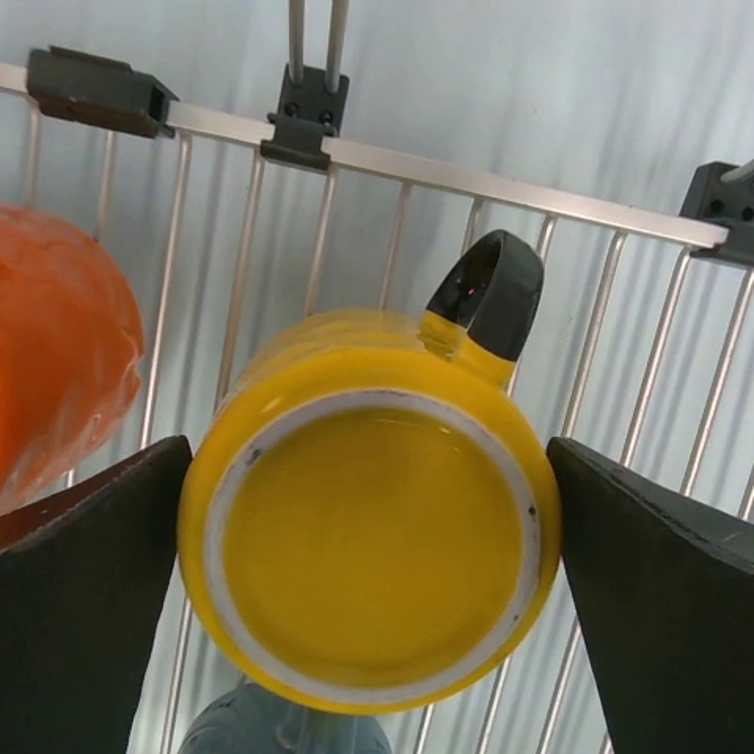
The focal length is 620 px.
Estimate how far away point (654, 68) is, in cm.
22.7
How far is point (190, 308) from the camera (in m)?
0.239
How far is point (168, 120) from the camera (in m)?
0.165
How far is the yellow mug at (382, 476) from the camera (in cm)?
12.6
